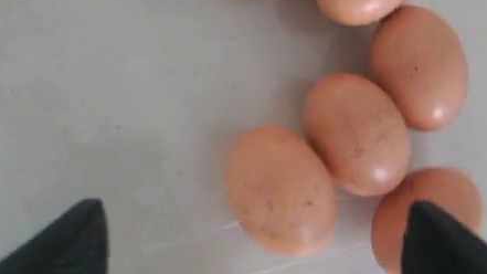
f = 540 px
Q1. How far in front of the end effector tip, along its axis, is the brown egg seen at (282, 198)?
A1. Approx. 80 millimeters.

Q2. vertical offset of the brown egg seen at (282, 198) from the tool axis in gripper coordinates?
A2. 39 millimeters down.

